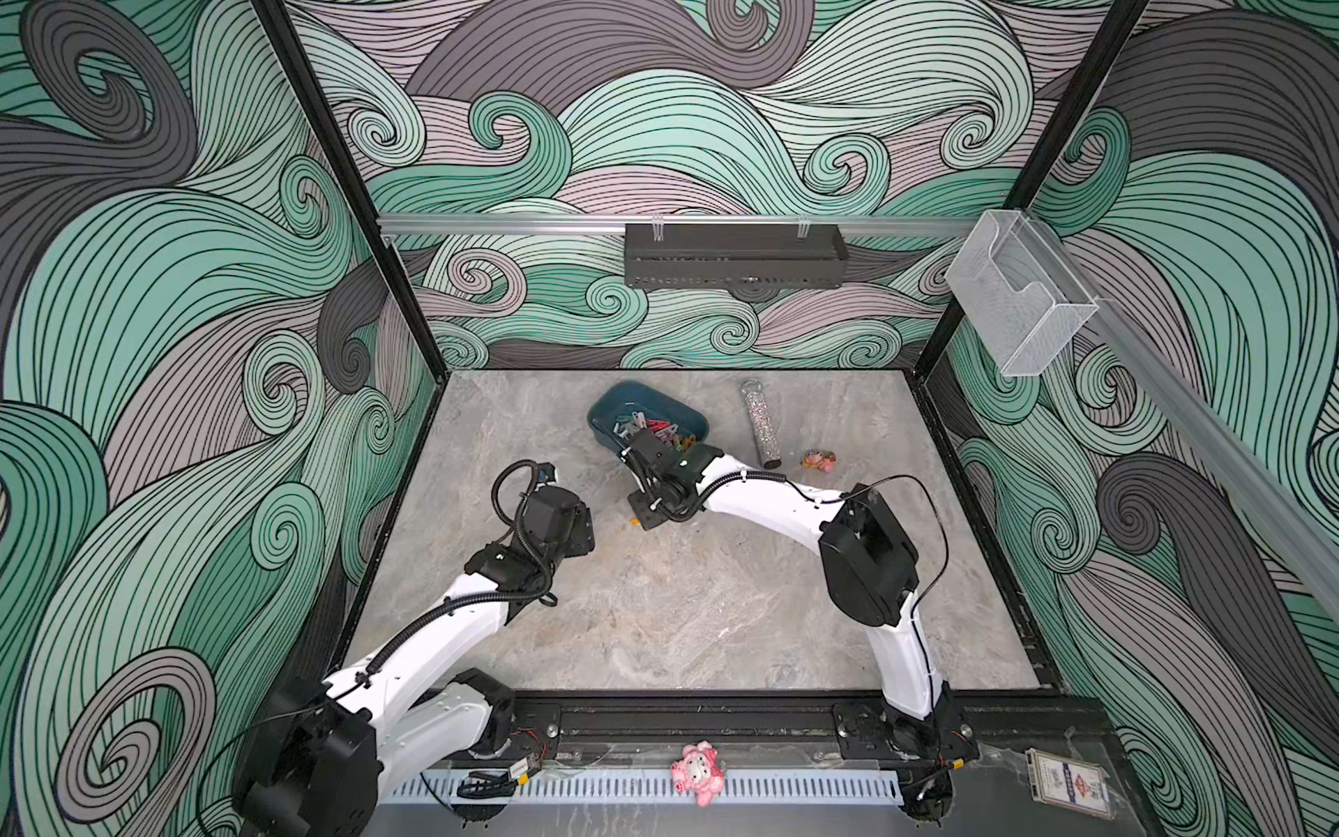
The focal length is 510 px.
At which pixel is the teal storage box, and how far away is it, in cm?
(611, 401), 110.4 cm
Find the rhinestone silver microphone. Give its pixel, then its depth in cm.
(752, 388), 114.4 cm
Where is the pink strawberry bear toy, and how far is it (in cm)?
(825, 460), 102.3 cm
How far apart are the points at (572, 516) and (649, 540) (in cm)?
31.3
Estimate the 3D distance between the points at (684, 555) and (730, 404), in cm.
39.0
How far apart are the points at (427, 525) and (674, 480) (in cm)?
56.7
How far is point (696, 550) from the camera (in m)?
0.94
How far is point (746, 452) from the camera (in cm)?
106.7
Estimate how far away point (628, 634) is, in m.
0.84
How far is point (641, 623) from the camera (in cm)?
85.4
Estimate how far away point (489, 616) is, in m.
0.55
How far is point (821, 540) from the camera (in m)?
0.51
